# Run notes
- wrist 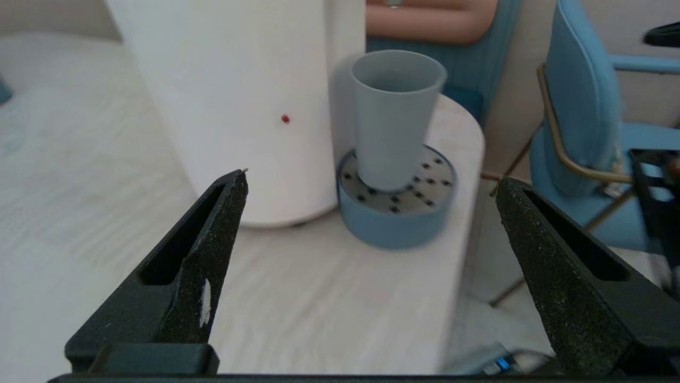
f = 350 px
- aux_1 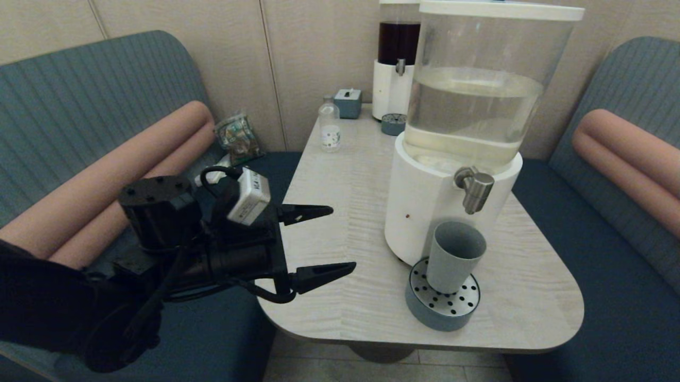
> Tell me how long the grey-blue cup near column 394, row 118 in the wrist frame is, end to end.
12.6 cm
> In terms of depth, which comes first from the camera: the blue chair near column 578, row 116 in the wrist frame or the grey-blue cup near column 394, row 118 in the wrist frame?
the grey-blue cup
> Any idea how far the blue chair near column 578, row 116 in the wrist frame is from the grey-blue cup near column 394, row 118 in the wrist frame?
54.3 cm
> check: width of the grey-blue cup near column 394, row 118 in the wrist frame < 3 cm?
no
